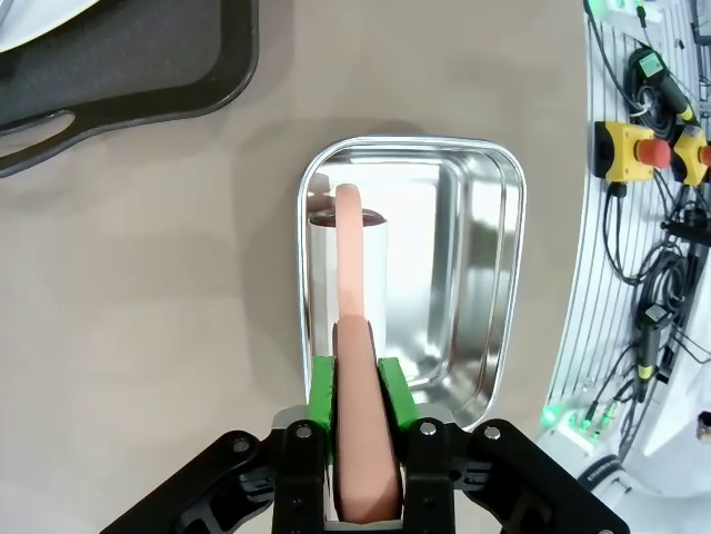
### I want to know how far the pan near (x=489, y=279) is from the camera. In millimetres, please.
Depth: 248 millimetres.

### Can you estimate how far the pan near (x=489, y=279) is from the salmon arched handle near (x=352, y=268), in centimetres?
About 11.2 centimetres.

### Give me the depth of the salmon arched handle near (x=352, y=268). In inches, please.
About 7.0 inches from the camera.

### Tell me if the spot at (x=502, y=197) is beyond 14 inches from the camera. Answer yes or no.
no

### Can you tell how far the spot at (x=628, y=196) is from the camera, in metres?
It's 0.519 metres away.

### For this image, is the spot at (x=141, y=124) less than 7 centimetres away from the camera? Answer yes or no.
no

